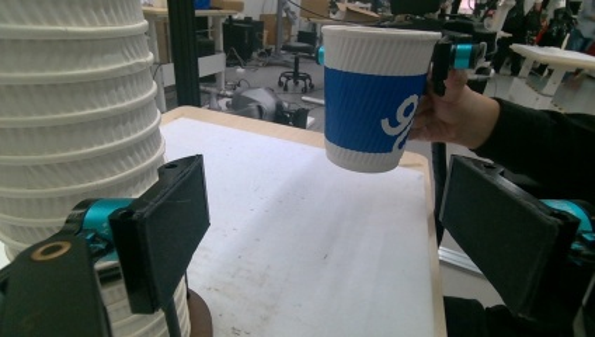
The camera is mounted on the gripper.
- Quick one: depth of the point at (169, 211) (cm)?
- 7.5cm.
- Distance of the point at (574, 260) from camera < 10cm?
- Yes.
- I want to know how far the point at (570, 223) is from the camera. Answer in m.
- 0.061m.
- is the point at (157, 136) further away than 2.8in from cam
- Yes.
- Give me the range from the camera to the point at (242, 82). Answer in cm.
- 320.4cm.
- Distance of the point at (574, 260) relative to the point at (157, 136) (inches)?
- 6.4in.
